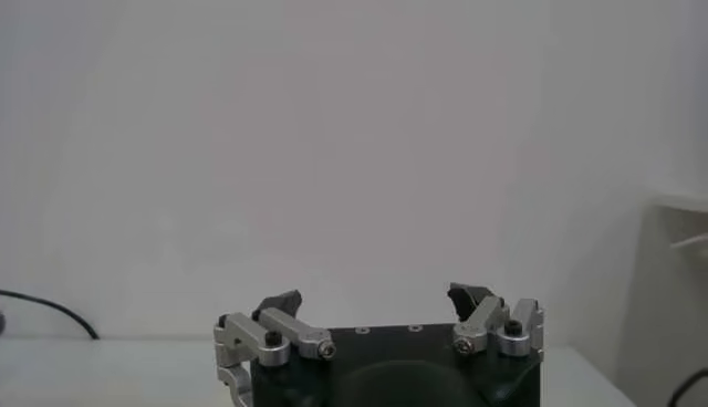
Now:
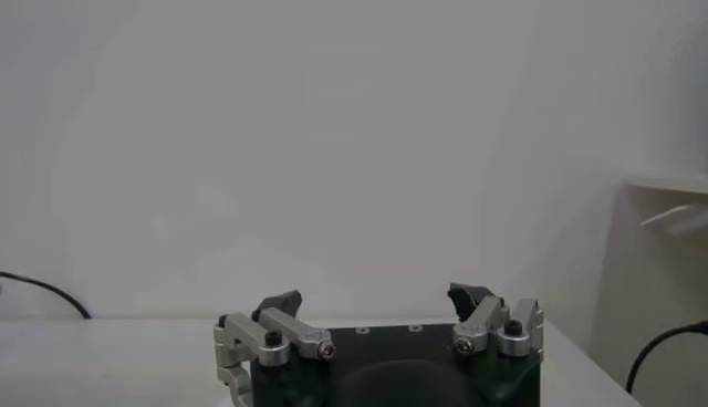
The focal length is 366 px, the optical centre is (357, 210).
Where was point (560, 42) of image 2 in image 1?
[582, 58]
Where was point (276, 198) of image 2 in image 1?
[287, 218]
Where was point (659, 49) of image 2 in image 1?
[688, 64]
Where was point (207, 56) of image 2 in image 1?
[219, 75]
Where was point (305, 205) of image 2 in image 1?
[318, 225]
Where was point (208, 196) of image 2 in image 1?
[219, 215]
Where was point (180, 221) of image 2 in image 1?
[190, 241]
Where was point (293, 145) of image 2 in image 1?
[306, 164]
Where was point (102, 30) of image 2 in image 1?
[115, 49]
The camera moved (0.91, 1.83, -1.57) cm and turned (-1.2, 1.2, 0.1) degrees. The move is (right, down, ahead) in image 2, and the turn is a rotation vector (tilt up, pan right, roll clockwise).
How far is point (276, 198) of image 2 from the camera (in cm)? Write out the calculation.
In image 1: (287, 218)
Lens distortion: small
With the camera's turn undone = (287, 218) rotated by (1.2, -1.2, -0.1) degrees = (279, 210)
Parallax in y = 210 − 198 = 12 px
Pixels from centre = 210 − 210 = 0 px
Depth = (focal length × move down − pixels from centre × move ahead) / parallax = (366 × 1.83 − 0 × (-1.57)) / 12 = (669.78 − 0) / 12 = 669.78 / 12 = 55.8 cm
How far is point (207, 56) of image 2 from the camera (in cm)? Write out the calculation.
In image 1: (219, 75)
Lens distortion: small
With the camera's turn undone = (219, 75) rotated by (1.2, -1.2, -0.1) degrees = (209, 65)
Parallax in y = 65 − 56 = 9 px, too small to triangulate
Depth ≈ 51.2 cm
